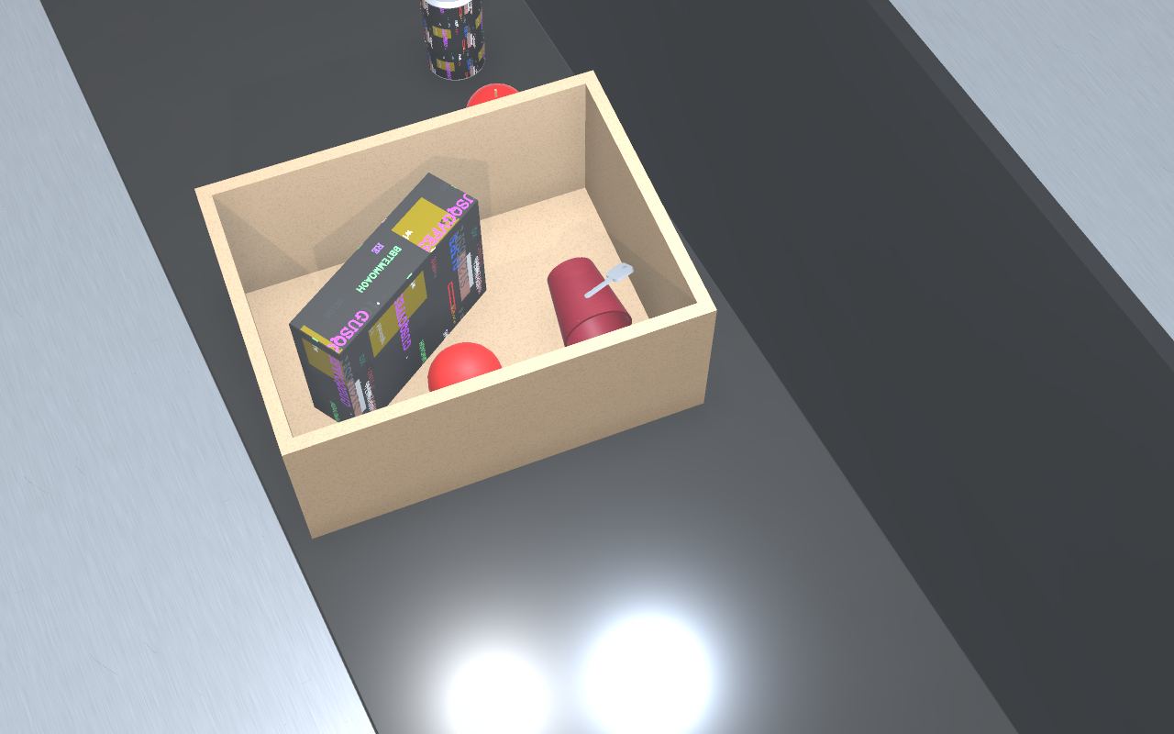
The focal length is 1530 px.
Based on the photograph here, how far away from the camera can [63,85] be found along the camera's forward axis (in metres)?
2.544

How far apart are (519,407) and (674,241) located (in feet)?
0.682

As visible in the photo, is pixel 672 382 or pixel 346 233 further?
pixel 346 233

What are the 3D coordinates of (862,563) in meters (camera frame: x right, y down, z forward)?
(0.256, 0.183, 1.423)

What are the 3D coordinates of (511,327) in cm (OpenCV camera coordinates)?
(-7.7, -4.0, 154.9)

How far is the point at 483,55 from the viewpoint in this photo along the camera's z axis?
67.50 inches

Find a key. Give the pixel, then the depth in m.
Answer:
(613, 275), 1.493 m

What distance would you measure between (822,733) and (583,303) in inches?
18.07

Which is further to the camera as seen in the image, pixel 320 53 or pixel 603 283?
pixel 320 53

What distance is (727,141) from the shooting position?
6.563ft

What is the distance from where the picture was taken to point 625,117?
91.58 inches

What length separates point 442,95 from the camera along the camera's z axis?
1707 millimetres

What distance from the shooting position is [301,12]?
176.9cm

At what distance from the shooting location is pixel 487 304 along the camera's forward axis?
156.3 cm

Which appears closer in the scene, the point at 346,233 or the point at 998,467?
the point at 346,233

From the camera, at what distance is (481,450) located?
4.638 ft

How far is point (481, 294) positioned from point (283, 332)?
0.202 m

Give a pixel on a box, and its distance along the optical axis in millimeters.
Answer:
(392, 302), 1390 millimeters

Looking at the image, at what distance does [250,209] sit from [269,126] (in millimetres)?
251
